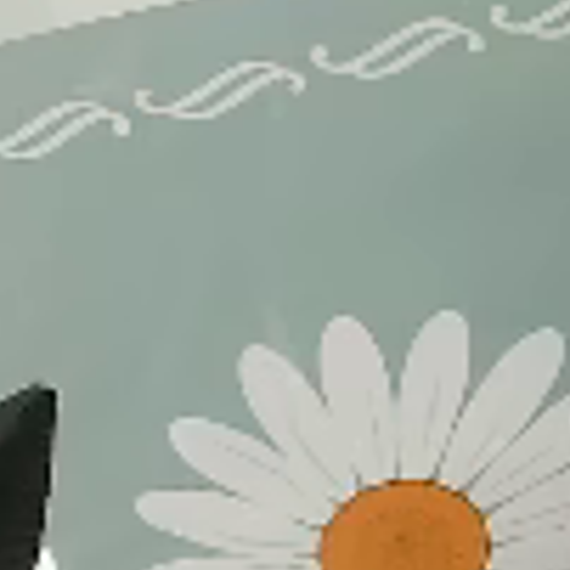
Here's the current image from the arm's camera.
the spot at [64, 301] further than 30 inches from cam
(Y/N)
N

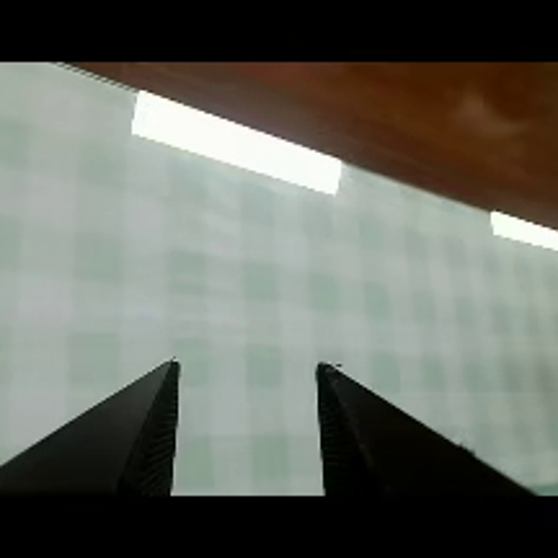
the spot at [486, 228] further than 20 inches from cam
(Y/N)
Y

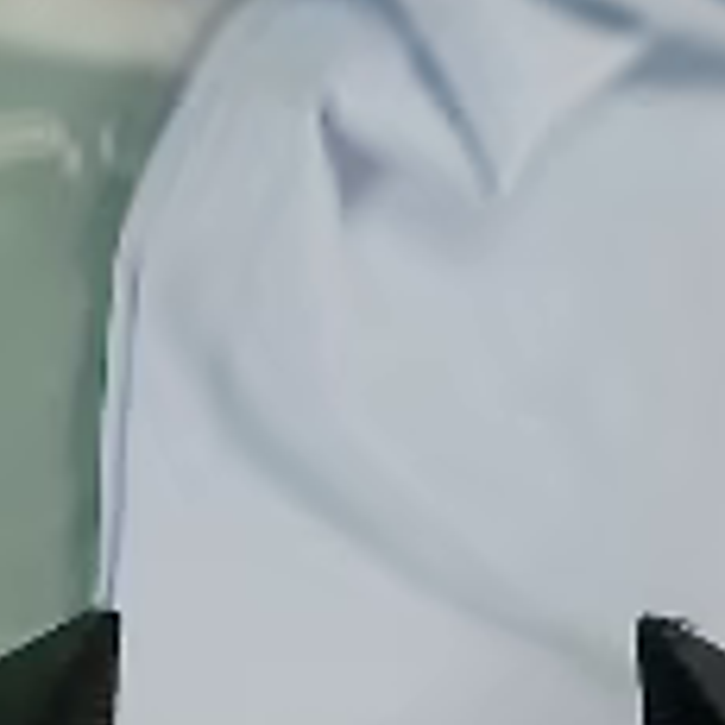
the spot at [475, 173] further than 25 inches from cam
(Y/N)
N

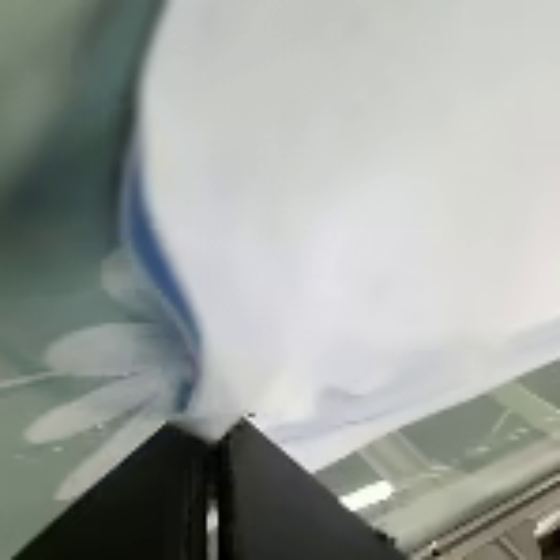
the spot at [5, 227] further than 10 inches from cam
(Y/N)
N

